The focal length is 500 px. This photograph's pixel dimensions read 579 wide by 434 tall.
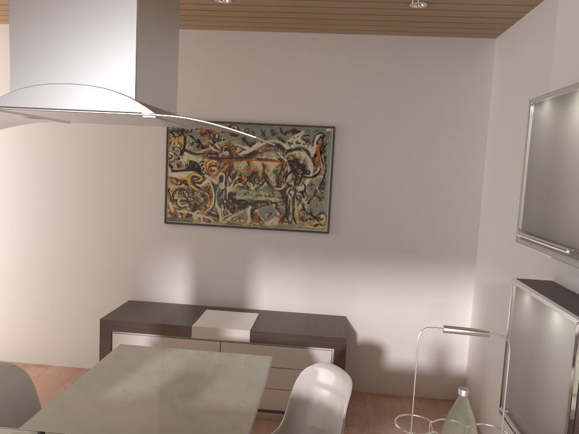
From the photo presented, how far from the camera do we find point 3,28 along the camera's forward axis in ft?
12.7

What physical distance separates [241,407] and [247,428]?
0.16 meters

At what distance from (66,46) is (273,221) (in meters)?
2.92

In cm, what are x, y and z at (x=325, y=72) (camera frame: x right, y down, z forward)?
(27, -106, 369)

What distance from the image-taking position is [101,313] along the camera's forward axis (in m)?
4.03

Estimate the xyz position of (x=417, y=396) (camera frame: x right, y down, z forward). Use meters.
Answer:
(0.99, 1.39, 3.87)

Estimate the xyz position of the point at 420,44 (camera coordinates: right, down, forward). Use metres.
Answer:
(0.94, -1.24, 3.62)

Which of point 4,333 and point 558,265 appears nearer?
point 558,265

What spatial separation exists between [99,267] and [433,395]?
9.19 feet

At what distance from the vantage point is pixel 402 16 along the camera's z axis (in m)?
3.16

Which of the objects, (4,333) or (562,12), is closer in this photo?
(562,12)

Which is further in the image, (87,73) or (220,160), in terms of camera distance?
(220,160)

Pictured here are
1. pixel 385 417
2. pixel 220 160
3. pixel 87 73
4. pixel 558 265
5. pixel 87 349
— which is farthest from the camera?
pixel 87 349

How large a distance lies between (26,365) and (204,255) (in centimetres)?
174

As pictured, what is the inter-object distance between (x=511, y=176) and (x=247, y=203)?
185cm

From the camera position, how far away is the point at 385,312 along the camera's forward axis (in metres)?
3.83

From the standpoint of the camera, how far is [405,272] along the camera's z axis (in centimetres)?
379

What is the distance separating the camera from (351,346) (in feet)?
12.7

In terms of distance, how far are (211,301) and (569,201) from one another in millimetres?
2834

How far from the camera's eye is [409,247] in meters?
3.77

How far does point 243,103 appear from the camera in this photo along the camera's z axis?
3769mm

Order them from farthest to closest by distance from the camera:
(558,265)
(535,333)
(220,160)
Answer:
(220,160), (558,265), (535,333)

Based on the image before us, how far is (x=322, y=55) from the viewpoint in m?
3.69
